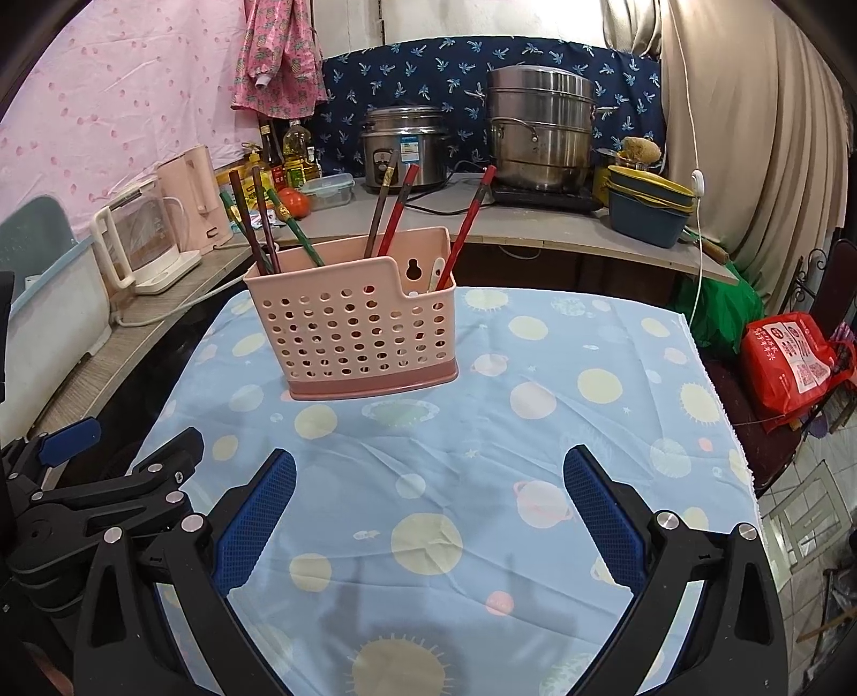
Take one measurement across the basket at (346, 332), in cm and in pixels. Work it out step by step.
Actual span ≈ 15.9 cm
Edges: (344, 238), (365, 396)
Apparent span = √((365 − 344)² + (396 − 238)²) = 159 px
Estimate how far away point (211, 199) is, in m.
0.499
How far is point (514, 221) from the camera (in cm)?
64.2
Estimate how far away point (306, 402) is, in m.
0.334
